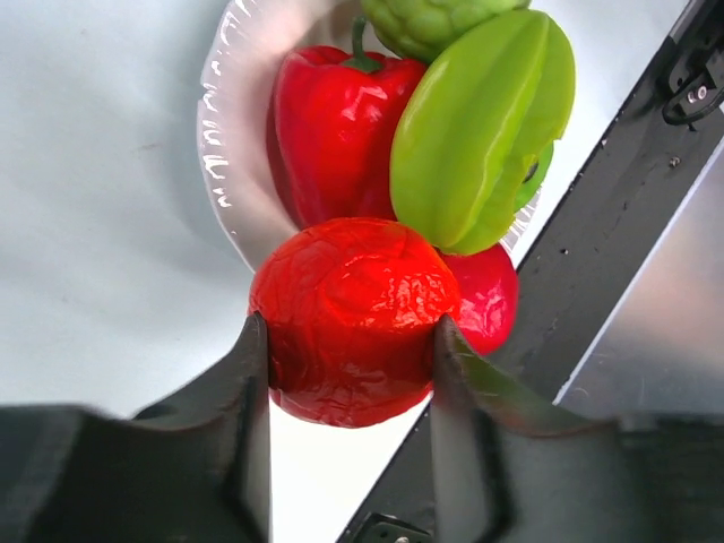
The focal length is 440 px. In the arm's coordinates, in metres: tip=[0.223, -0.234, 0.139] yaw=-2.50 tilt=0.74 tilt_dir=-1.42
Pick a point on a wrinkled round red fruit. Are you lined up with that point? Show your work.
Wrinkled round red fruit: pixel (353, 306)
Going straight down, the gripper lands at: (360, 327)
Offset right in the picture ≈ -0.011 m
Offset up in the picture ≈ 0.016 m
Picture right, in the arm's axes = (cos(yaw), sin(yaw)) = (cos(-2.50), sin(-2.50)) = (-0.801, -0.598)
Picture up, in the arm's axes = (-sin(yaw), cos(yaw)) = (0.598, -0.801)
Move = offset right × picture right + offset up × picture up = -0.011 × (-0.801, -0.598) + 0.016 × (0.598, -0.801) = (0.018, -0.006) m
New position = tip + move = (0.223, -0.234) + (0.018, -0.006) = (0.241, -0.240) m
Length of the move = √(0.018² + (-0.006)²) = 0.019 m
Lined up (within 0.02 m)? 0.019 < 0.02, so yes
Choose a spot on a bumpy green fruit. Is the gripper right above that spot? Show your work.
Bumpy green fruit: pixel (436, 17)
Going straight down, the gripper lands at: (360, 327)
Offset right in the picture ≈ 0.046 m
Offset up in the picture ≈ 0.109 m
Picture right, in the arm's axes = (cos(yaw), sin(yaw)) = (cos(-2.50), sin(-2.50)) = (-0.801, -0.598)
Picture up, in the arm's axes = (-sin(yaw), cos(yaw)) = (0.598, -0.801)
Move = offset right × picture right + offset up × picture up = 0.046 × (-0.801, -0.598) + 0.109 × (0.598, -0.801) = (0.028, -0.115) m
New position = tip + move = (0.223, -0.234) + (0.028, -0.115) = (0.251, -0.349) m
Length of the move = √(0.028² + (-0.115)²) = 0.118 m
Lined up (within 0.02 m)? 0.118 ≥ 0.02, so no
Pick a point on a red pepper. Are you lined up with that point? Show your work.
Red pepper: pixel (328, 125)
Going straight down, the gripper lands at: (360, 327)
Offset right in the picture ≈ 0.006 m, after correcting for the viewing angle (in raw pixels, the point is left of the landing spot)
Offset up in the picture ≈ 0.069 m
Picture right, in the arm's axes = (cos(yaw), sin(yaw)) = (cos(-2.50), sin(-2.50)) = (-0.801, -0.598)
Picture up, in the arm's axes = (-sin(yaw), cos(yaw)) = (0.598, -0.801)
Move = offset right × picture right + offset up × picture up = 0.006 × (-0.801, -0.598) + 0.069 × (0.598, -0.801) = (0.036, -0.059) m
New position = tip + move = (0.223, -0.234) + (0.036, -0.059) = (0.259, -0.293) m
Length of the move = √(0.036² + (-0.059)²) = 0.069 m
Lined up (within 0.02 m)? 0.069 ≥ 0.02, so no
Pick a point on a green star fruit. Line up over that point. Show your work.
Green star fruit: pixel (481, 130)
Going straight down, the gripper lands at: (360, 327)
Offset right in the picture ≈ 0.048 m
Offset up in the picture ≈ 0.065 m
Picture right, in the arm's axes = (cos(yaw), sin(yaw)) = (cos(-2.50), sin(-2.50)) = (-0.801, -0.598)
Picture up, in the arm's axes = (-sin(yaw), cos(yaw)) = (0.598, -0.801)
Move = offset right × picture right + offset up × picture up = 0.048 × (-0.801, -0.598) + 0.065 × (0.598, -0.801) = (0.000, -0.081) m
New position = tip + move = (0.223, -0.234) + (0.000, -0.081) = (0.223, -0.315) m
Length of the move = √(0.000² + (-0.081)²) = 0.081 m
Lined up before moving (within 0.02 m)? 0.081 ≥ 0.02, so no
